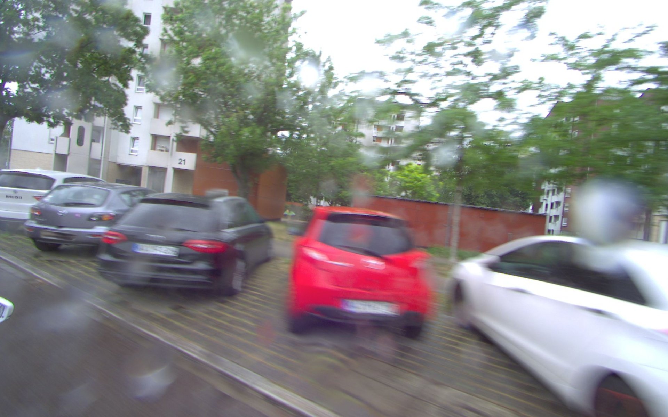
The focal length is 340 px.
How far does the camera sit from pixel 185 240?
4.29 m

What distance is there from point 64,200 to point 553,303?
7.71 metres

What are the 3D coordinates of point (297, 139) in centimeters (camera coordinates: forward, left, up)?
(1513, 167, 332)

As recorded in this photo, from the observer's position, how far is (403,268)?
3696 mm

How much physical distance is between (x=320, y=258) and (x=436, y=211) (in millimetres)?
14096

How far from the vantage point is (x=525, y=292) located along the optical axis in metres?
3.39

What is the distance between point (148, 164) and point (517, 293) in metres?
31.9

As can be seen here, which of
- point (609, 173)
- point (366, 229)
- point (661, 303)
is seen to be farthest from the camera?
point (609, 173)

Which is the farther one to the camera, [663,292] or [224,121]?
[224,121]

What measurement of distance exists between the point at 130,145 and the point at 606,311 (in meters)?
34.9

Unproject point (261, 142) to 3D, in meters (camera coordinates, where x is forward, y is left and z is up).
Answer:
(13.75, 2.97, 2.89)

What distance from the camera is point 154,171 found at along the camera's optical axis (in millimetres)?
30239

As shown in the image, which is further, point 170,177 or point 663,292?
point 170,177

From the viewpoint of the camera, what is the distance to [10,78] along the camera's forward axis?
48.1 ft

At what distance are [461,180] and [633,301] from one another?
7547mm

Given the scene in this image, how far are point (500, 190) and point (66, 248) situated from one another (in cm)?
1061

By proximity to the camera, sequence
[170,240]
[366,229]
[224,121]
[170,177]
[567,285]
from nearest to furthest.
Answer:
[567,285] → [366,229] → [170,240] → [224,121] → [170,177]

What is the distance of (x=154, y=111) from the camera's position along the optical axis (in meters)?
29.6

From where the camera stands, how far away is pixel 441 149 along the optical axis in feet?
31.3

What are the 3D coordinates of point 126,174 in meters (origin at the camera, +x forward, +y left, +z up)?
(31.84, 19.36, 3.83)

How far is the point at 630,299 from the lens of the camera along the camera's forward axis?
7.80 ft

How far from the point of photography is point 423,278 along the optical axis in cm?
379
